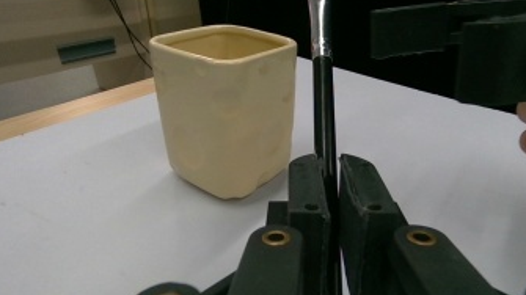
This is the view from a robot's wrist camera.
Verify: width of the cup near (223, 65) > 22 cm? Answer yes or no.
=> no
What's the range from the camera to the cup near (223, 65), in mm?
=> Somewhere near 196 mm.
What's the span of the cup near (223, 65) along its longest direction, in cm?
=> That's around 13.6 cm.
